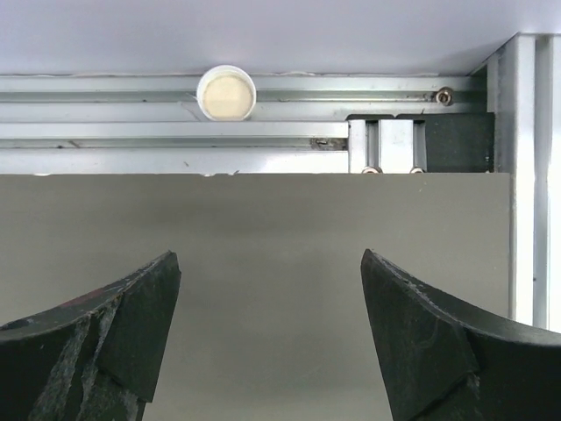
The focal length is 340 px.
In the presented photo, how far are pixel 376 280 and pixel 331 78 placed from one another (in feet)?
0.531

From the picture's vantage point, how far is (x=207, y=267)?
19.8 centimetres

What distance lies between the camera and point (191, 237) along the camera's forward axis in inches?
7.80

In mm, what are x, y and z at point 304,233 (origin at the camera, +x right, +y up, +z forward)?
(14, -12, 198)

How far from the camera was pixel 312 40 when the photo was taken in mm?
194

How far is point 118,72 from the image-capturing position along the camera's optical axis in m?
0.229

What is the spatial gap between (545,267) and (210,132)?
21.3 centimetres

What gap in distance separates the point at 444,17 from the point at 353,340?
7.08 inches

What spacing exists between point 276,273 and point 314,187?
54mm

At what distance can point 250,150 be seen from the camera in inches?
8.27

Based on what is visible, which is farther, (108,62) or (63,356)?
(108,62)

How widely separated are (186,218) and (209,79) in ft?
0.321

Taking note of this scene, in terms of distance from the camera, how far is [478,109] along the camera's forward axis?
24.5cm

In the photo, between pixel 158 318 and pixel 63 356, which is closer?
pixel 63 356

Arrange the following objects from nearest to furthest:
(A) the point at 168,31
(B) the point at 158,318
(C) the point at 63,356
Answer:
(C) the point at 63,356 → (B) the point at 158,318 → (A) the point at 168,31

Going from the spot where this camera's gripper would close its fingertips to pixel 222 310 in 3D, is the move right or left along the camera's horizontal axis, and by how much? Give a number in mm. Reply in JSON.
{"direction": "left", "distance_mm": 30}

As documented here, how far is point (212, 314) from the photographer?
19.8 centimetres

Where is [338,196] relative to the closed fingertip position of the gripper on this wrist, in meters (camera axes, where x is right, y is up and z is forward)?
(0.037, 0.030, 0.049)

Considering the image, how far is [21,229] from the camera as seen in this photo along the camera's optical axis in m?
0.199

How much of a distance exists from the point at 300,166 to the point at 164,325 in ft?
0.400

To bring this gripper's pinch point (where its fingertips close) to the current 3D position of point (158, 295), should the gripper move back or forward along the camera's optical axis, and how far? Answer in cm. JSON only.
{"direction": "back", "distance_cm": 3.0}

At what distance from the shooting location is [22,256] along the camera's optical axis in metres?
0.199

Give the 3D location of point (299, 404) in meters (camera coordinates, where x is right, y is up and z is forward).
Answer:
(0.011, -0.111, 0.198)

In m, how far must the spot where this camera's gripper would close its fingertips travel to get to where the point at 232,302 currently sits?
0.063

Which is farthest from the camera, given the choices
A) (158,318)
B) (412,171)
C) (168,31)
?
(412,171)

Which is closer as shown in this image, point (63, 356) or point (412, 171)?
point (63, 356)

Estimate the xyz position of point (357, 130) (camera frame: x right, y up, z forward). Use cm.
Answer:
(4.8, 5.2, 21.3)
